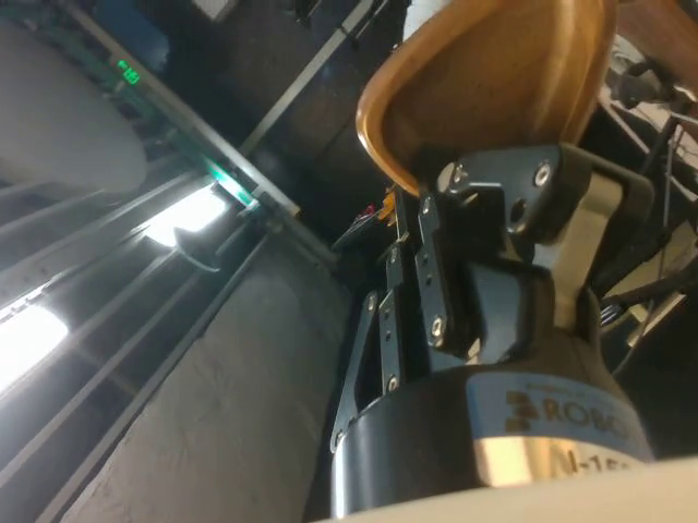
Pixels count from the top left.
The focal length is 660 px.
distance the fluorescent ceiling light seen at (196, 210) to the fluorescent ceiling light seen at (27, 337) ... 1619 mm
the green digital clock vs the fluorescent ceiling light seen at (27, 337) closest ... The fluorescent ceiling light
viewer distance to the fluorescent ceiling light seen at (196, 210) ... 3759 mm
